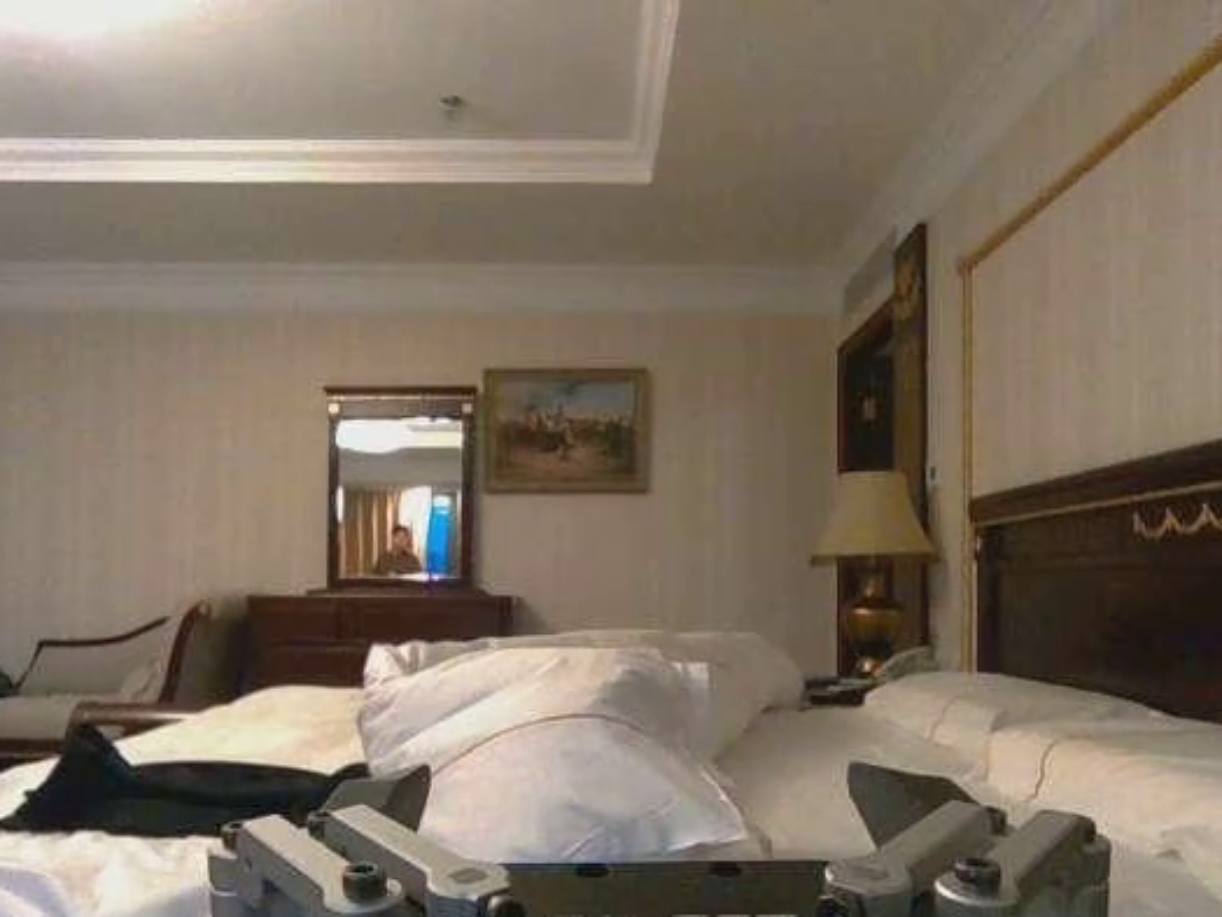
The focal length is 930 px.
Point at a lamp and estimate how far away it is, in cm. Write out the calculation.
Location: (871, 526)
Opposite edges: (841, 473), (899, 621)
Size in the image = √((899 - 841)² + (621 - 473)²) = 159 px
Actual size ≈ 52.2 cm
Depth = focal length · actual size / size in the image = 930 · 52.2 / 159 = 305.3 cm
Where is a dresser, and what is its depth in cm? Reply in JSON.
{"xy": [311, 640], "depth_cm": 378.4}
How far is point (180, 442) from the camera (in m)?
4.233
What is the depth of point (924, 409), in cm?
315.1
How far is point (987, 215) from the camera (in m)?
2.686
